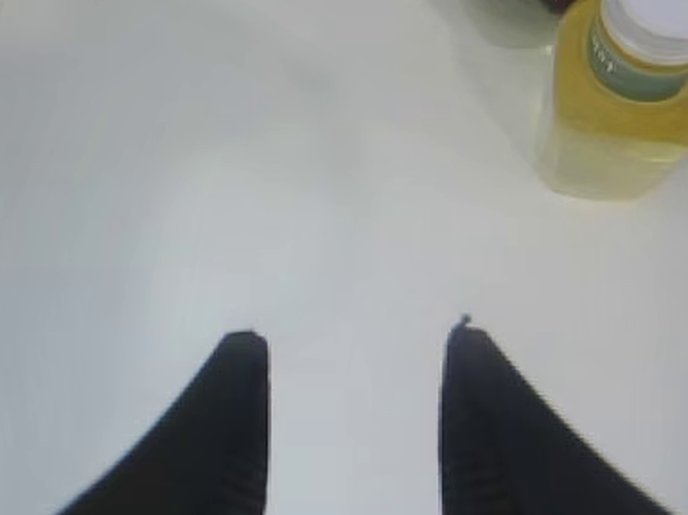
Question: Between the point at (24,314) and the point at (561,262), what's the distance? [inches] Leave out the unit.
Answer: 11.4

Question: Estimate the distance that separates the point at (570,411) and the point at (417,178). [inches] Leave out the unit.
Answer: 5.4

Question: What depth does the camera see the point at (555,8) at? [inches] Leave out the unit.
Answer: 17.6

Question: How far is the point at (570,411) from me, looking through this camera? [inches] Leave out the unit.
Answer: 17.4

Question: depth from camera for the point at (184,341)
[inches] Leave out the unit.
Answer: 18.8

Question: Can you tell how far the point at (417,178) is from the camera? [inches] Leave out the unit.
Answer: 18.4

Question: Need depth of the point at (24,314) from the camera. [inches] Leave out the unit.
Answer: 19.4

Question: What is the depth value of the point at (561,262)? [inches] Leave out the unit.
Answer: 17.7

